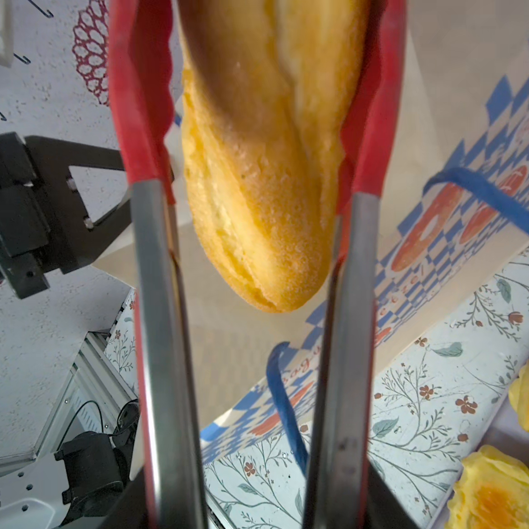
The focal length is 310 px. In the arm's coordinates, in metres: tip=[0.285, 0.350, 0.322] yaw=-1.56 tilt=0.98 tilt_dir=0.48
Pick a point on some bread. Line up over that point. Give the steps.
Bread: at (272, 58)
Spot straight below the gripper: (410, 404)
Gap right in the image ~ 0.031 m (measured parallel to the ground, though from here the point appears left of the landing spot)
Gap up in the image ~ 0.091 m
Image right, in the arm's axes = (cos(yaw), sin(yaw)) = (cos(-1.56), sin(-1.56)) = (0.011, -1.000)
Image up, in the arm's axes = (-sin(yaw), cos(yaw)) = (1.000, 0.011)
Move = gap right * image right + gap up * image up = 0.031 * (0.011, -1.000) + 0.091 * (1.000, 0.011) = (0.091, -0.030) m
Target = tip + move = (0.285, 0.350) + (0.091, -0.030) = (0.376, 0.320) m
Length of the move = sqrt(0.091**2 + (-0.030)**2) = 0.096 m
Lined up before the move (within 0.02 m)? 0.096 >= 0.02, so no
